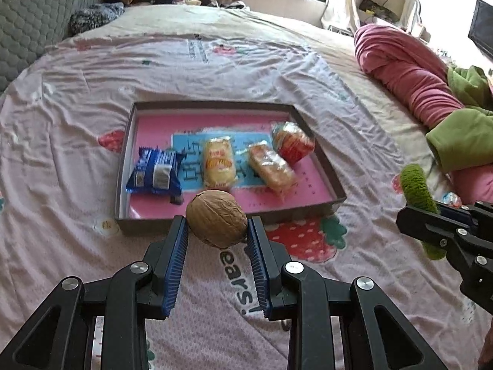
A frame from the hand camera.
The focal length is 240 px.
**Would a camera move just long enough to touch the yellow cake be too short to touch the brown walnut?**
No

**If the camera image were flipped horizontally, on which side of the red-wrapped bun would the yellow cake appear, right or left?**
Right

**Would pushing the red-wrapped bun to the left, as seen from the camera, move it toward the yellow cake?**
Yes

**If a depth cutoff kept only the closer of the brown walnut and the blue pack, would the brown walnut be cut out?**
No

